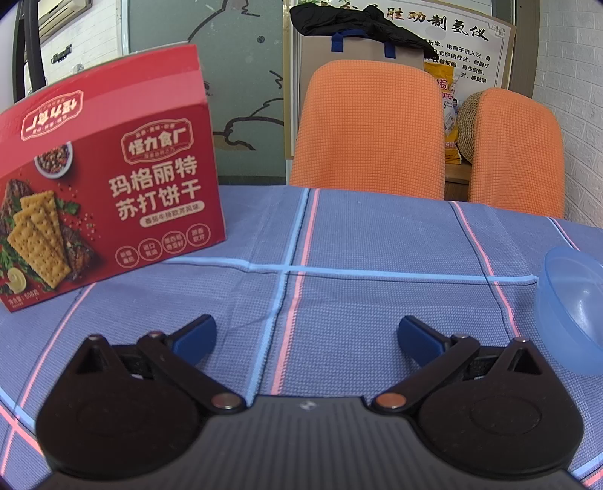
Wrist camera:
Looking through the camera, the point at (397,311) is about sixteen centimetres away.
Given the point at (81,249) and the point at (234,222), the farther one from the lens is the point at (234,222).
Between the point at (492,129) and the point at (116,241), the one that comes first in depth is the point at (116,241).
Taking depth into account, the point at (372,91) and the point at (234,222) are fifty-two centimetres apart.
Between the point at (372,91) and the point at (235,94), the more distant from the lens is the point at (235,94).
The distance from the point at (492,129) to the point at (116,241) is seventy-nine centimetres.
